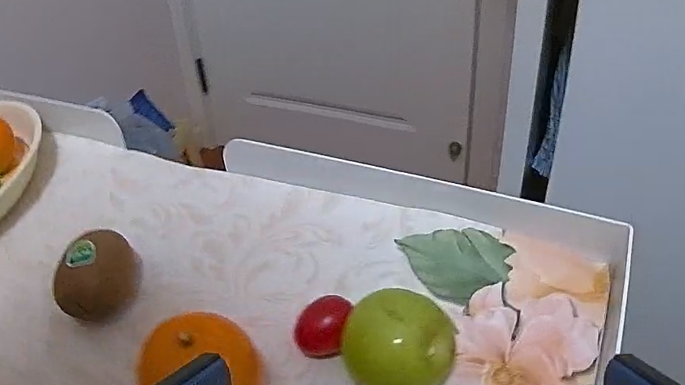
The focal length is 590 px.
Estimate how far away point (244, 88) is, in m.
1.517
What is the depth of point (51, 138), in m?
0.441
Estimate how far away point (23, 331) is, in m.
0.300
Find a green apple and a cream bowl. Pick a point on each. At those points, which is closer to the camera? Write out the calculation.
Green apple: at (400, 343), depth ≈ 25.6 cm
Cream bowl: at (6, 203), depth ≈ 36.1 cm
Depths: 25.6 < 36.1
Closer to the camera: green apple
